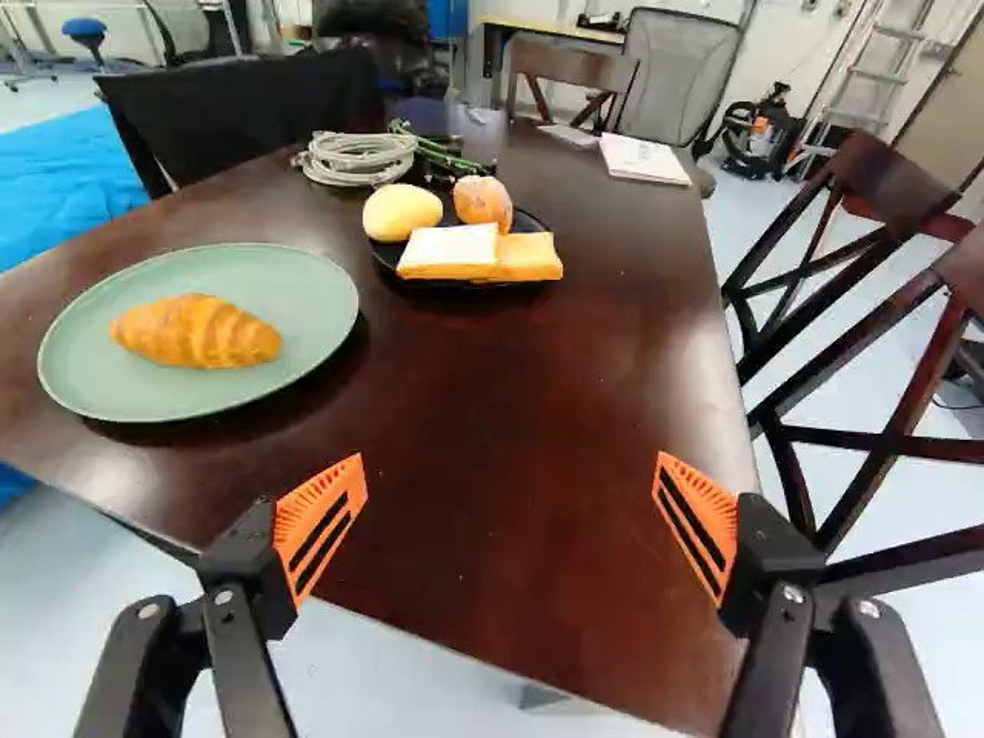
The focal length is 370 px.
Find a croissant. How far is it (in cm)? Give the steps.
Location: (199, 331)
Opposite edges: (111, 331), (277, 331)
Size in pixels = 277 - 111 = 166 px
Actual size ≈ 13.3 cm
Distance from the camera = focal length * actual size / size in pixels = 370 * 13.3 / 166 = 29.6 cm
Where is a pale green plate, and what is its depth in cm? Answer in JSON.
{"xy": [317, 314], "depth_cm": 35.1}
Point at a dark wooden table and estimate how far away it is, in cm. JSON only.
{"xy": [525, 463], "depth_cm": 28.2}
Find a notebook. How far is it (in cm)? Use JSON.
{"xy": [646, 159], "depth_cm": 82.7}
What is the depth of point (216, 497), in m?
0.239
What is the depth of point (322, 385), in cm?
31.0
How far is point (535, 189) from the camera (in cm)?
65.9
